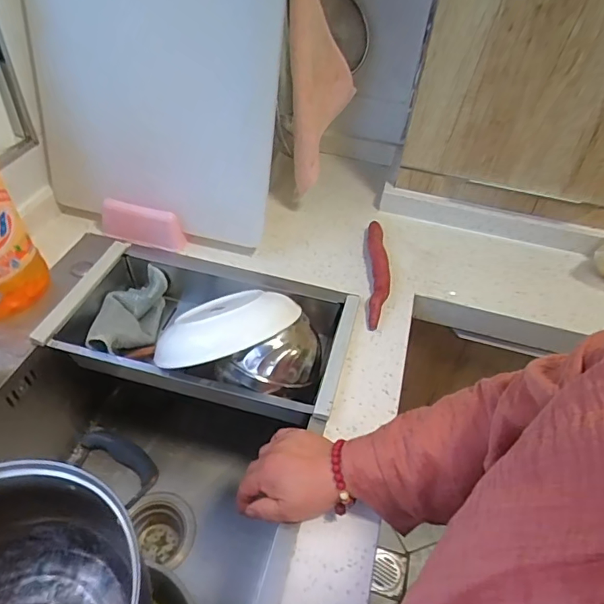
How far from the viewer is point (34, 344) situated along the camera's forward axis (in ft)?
1.946

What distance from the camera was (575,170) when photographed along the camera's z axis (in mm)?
756

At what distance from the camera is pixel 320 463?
46.4 centimetres

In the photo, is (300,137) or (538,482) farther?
(300,137)

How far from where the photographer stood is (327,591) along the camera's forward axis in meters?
0.427

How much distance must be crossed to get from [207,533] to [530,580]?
0.491 m

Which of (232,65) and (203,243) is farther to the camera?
(232,65)

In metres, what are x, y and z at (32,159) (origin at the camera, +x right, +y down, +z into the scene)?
(-0.412, -0.217, 0.736)

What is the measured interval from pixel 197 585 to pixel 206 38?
86.9cm

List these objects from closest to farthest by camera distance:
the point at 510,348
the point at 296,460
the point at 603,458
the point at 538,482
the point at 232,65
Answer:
1. the point at 603,458
2. the point at 538,482
3. the point at 296,460
4. the point at 510,348
5. the point at 232,65

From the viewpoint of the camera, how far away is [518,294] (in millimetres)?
742

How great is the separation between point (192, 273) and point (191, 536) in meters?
0.366

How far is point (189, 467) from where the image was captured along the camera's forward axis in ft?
2.335

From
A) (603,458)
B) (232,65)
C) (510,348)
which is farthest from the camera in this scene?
(232,65)

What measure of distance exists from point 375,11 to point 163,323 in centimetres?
70.4

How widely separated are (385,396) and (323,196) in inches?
17.50

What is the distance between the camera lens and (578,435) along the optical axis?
10.41 inches

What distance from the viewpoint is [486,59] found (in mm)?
697

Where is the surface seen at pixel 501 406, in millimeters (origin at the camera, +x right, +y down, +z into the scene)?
(149, 78, 360)

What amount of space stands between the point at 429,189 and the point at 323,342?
1.128ft

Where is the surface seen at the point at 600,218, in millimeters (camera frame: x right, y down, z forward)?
(491, -137, 794)

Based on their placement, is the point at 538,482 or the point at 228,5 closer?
the point at 538,482

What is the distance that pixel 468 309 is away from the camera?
721mm
